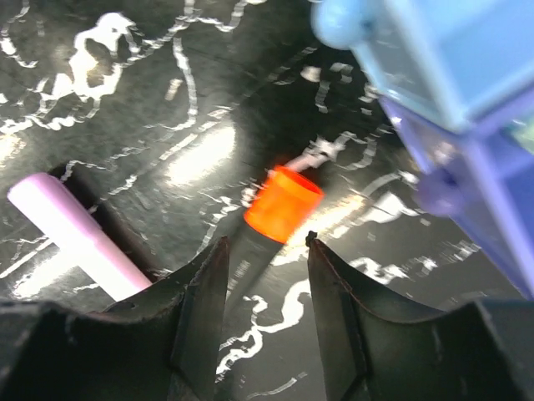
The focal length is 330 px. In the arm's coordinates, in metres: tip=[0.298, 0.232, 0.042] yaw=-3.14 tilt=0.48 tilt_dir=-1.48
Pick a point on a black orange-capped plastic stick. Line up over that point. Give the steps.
Black orange-capped plastic stick: pixel (282, 205)
Where the gripper would land: (268, 232)
Gap right in the picture ≈ 0.007 m
Gap up in the picture ≈ 0.014 m
Picture right, in the arm's axes = (cos(yaw), sin(yaw)) = (cos(-3.14), sin(-3.14)) = (-1.000, -0.002)
Picture up, in the arm's axes = (-sin(yaw), cos(yaw)) = (0.002, -1.000)
Move = gap right × picture right + gap up × picture up = 0.007 × (-1.000, -0.002) + 0.014 × (0.002, -1.000) = (-0.007, -0.014) m
Target = tip + move = (0.298, 0.232) + (-0.007, -0.014) = (0.291, 0.218) m
Distance to move = √((-0.007)² + (-0.014)²) = 0.016 m
Lined up already (within 0.02 m)? 0.016 < 0.02, so yes
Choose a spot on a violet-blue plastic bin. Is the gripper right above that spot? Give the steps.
Violet-blue plastic bin: pixel (492, 193)
Where the gripper would land: (268, 232)
Gap right in the picture ≈ 0.062 m
Gap up in the picture ≈ 0.044 m
Picture right, in the arm's axes = (cos(yaw), sin(yaw)) = (cos(-3.14), sin(-3.14)) = (-1.000, -0.002)
Picture up, in the arm's axes = (-sin(yaw), cos(yaw)) = (0.002, -1.000)
Move = gap right × picture right + gap up × picture up = 0.062 × (-1.000, -0.002) + 0.044 × (0.002, -1.000) = (-0.062, -0.044) m
Target = tip + move = (0.298, 0.232) + (-0.062, -0.044) = (0.236, 0.188) m
Distance to move = √((-0.062)² + (-0.044)²) = 0.076 m
Lined up (within 0.02 m)? 0.076 ≥ 0.02, so no
